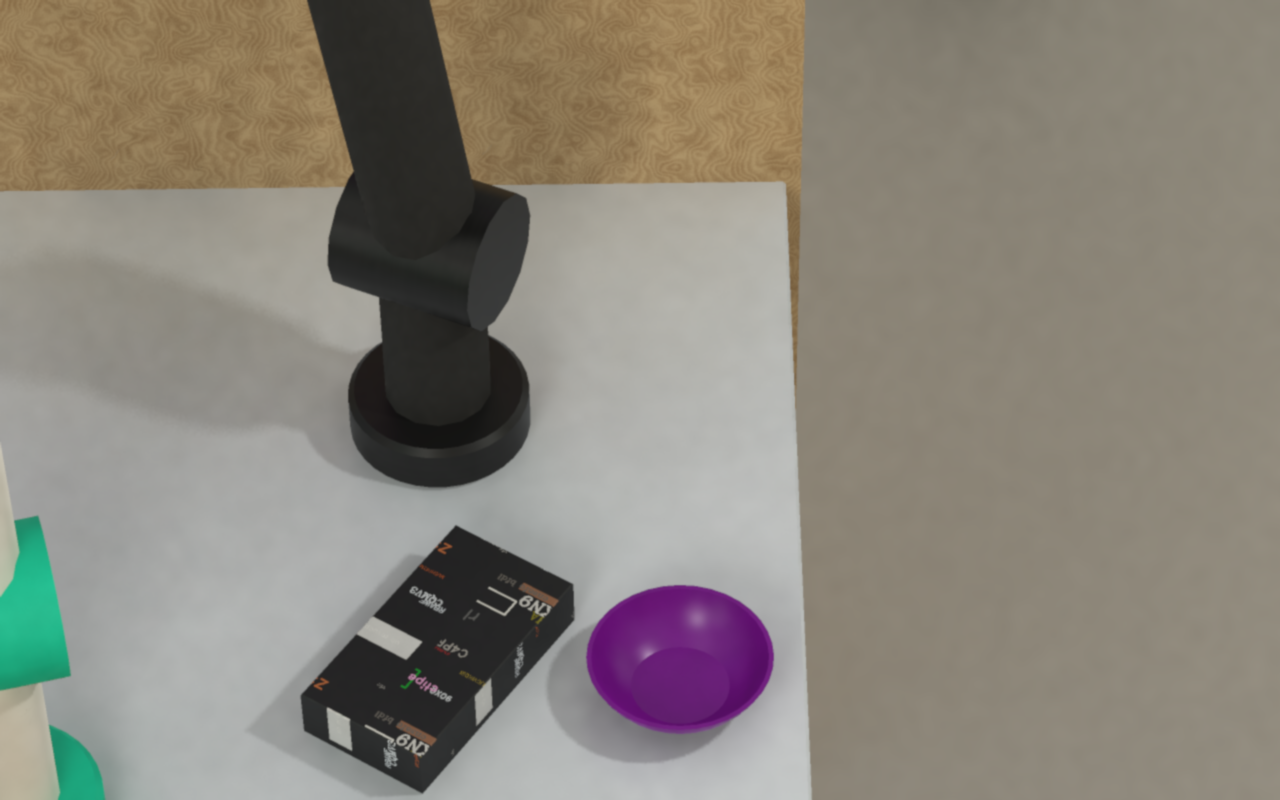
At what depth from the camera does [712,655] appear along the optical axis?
2.705 meters

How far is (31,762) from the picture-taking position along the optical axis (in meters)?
2.542

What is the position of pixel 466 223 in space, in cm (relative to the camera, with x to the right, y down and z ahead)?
(-10.2, -10.4, 267.2)

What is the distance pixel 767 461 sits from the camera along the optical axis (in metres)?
2.816

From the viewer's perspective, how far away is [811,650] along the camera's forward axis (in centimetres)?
356.9

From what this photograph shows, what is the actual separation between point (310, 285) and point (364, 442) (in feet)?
0.535

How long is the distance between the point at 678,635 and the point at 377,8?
1.510 ft

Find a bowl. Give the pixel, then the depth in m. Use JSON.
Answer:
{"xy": [680, 658], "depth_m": 2.704}

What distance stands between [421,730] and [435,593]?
104 mm

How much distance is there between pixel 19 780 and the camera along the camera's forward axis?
2.542 meters

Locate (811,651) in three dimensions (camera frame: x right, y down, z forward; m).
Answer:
(0.135, 0.198, 3.568)

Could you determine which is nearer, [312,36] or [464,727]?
[464,727]

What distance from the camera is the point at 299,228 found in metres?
2.959

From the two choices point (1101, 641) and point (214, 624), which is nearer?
point (214, 624)

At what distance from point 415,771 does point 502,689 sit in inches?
3.25

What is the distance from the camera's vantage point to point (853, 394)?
3755 mm

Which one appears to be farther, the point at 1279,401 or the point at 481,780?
the point at 1279,401

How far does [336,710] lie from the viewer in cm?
264.0
